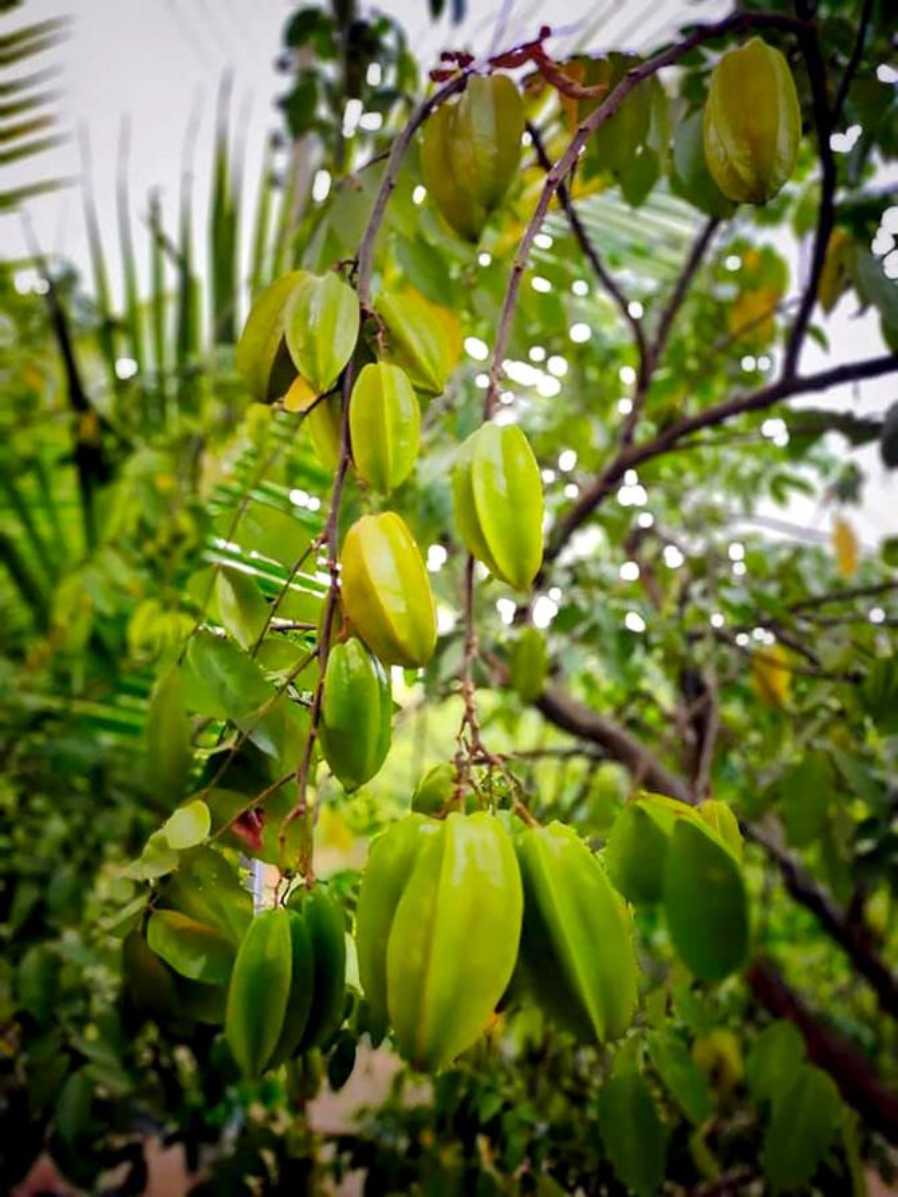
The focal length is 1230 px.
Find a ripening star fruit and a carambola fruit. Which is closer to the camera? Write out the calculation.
Ripening star fruit: pixel (437, 930), depth ~ 47.4 cm
Carambola fruit: pixel (500, 503), depth ~ 57.0 cm
Comparison: 47.4 < 57.0
Closer: ripening star fruit
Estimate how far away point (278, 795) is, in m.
0.61
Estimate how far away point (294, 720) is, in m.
0.62
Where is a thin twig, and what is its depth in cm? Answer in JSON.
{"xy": [346, 460], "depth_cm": 58.5}
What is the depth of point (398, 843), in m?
0.50
